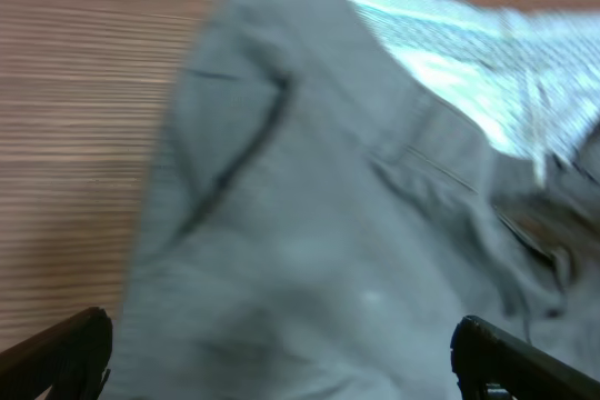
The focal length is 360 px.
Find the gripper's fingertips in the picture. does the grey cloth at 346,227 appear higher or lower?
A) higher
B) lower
A
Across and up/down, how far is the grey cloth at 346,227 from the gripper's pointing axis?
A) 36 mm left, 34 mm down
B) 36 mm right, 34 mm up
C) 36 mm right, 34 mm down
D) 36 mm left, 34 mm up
C
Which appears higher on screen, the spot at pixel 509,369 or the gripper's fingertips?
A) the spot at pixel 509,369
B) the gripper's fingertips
B
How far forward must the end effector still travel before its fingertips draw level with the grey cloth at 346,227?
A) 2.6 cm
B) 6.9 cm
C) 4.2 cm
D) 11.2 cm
D
